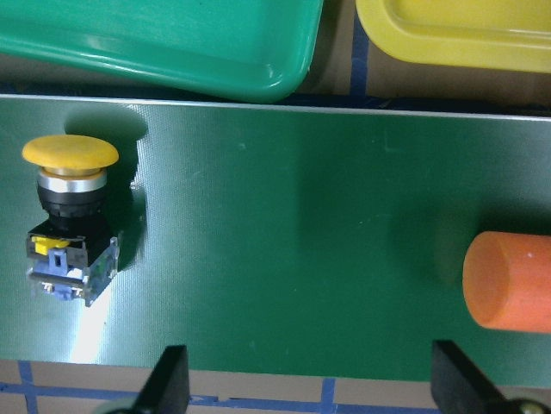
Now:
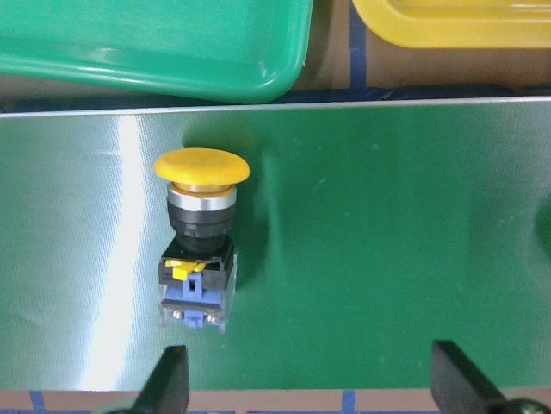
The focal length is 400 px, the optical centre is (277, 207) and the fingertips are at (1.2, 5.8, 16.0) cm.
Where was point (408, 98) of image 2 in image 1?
[404, 109]
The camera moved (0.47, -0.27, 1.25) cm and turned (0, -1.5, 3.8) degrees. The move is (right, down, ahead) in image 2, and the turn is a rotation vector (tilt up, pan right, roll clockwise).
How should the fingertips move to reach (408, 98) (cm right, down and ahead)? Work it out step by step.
In image 1: (404, 109)
Lens distortion: small
Corrected for the turn = (404, 109) rotated by (0, 1.5, -3.8) degrees = (409, 100)
Parallax in y = 100 - 98 = 2 px, too small to triangulate
Depth by eye ~ 23.9 cm
Right of the camera = (x - centre x) * depth / focal length = (408 - 277) * 23.9 / 400 = 7.8 cm
Down from the camera = (y - centre y) * depth / focal length = (98 - 207) * 23.9 / 400 = -6.5 cm
From the fingertips = (right, down, depth) - fingertips = (7.8, -6.5, 23.9) - (1.2, 5.8, 16.0) = (6.6, -12.3, 7.9) cm
Is that point where the fingertips would close? no
